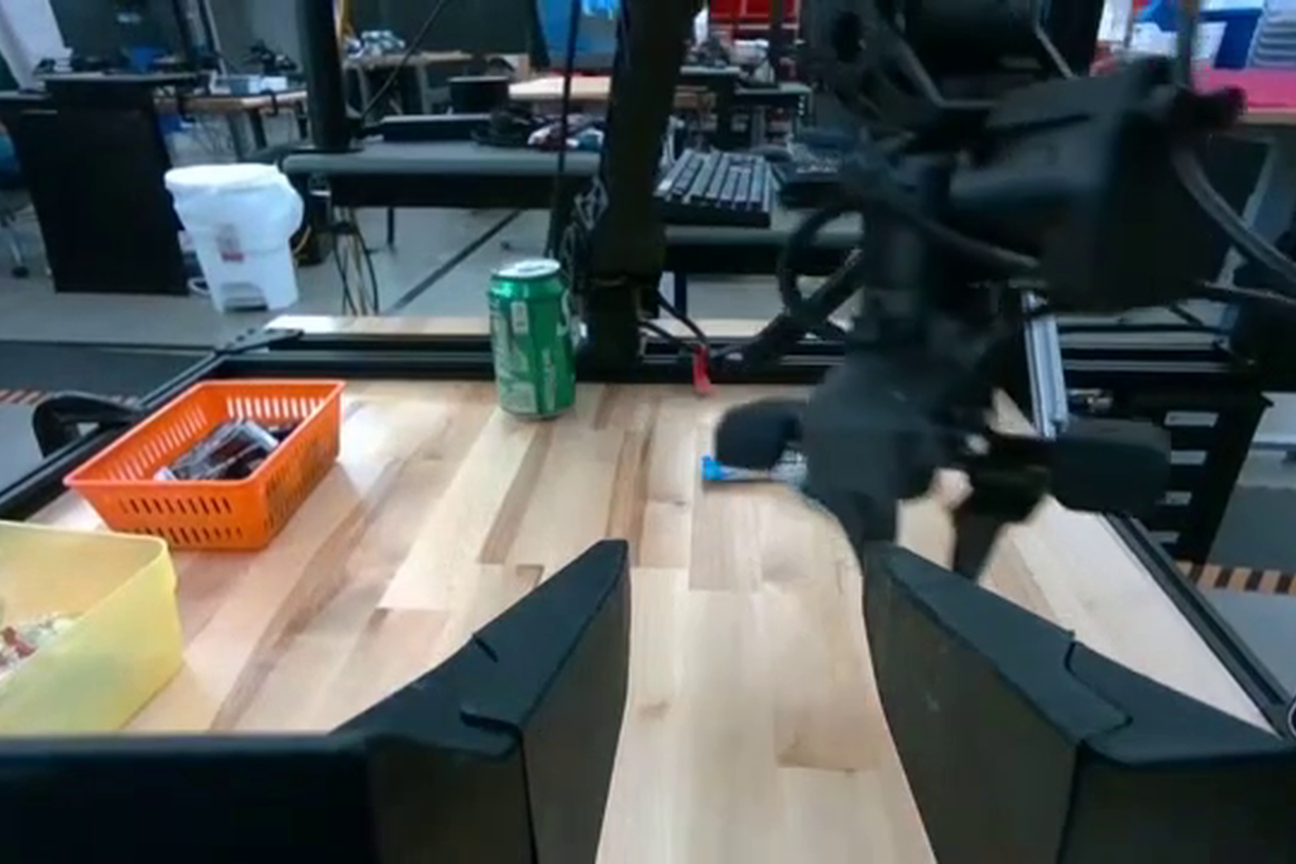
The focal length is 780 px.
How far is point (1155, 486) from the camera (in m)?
0.28
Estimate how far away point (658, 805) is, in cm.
32.3
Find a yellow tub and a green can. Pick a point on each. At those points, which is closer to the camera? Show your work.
Yellow tub: pixel (30, 572), depth ≈ 39.6 cm
Green can: pixel (531, 344), depth ≈ 61.6 cm
Compare the depths: 39.6 < 61.6
Closer to the camera: yellow tub
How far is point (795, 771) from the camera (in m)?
0.34
